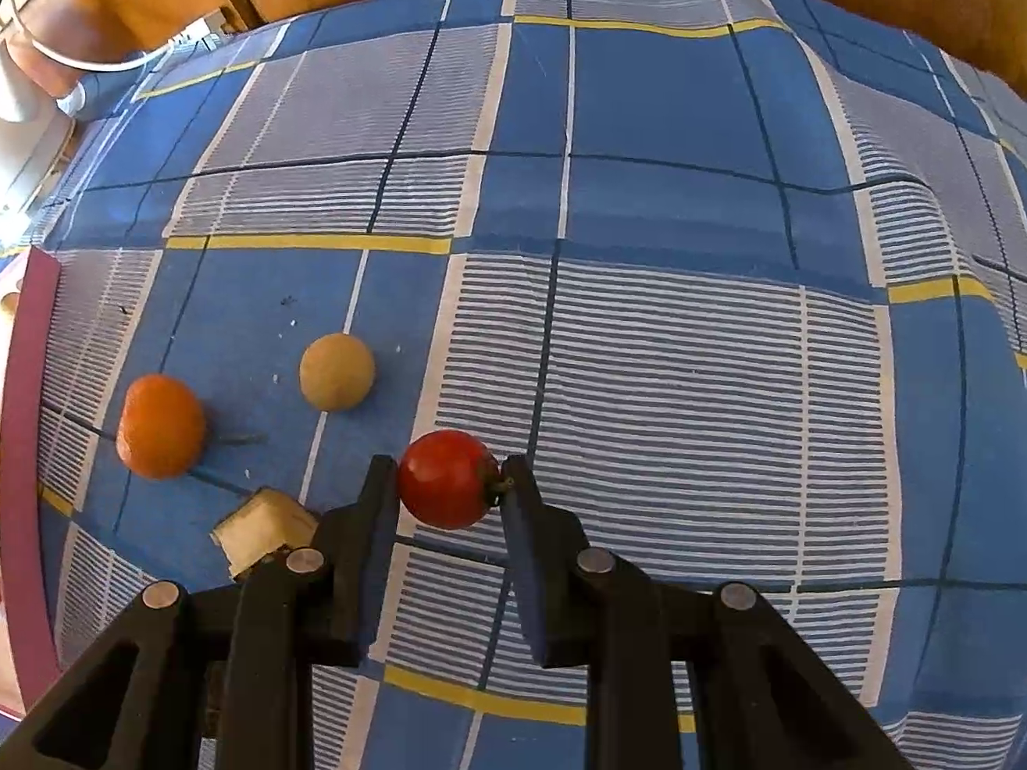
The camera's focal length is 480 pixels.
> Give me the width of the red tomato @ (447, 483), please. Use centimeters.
It measures about 2.4 cm.
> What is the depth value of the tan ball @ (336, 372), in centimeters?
15.4 cm from the camera.
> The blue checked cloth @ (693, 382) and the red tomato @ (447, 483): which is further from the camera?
The blue checked cloth, I'd say.
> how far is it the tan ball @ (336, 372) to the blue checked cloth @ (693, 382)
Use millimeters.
117 mm
